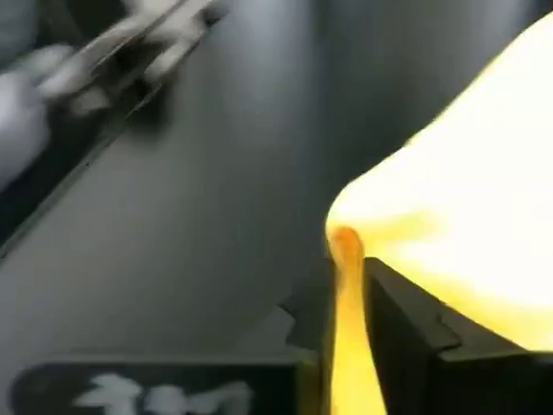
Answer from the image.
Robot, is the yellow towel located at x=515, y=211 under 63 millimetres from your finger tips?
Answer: nope
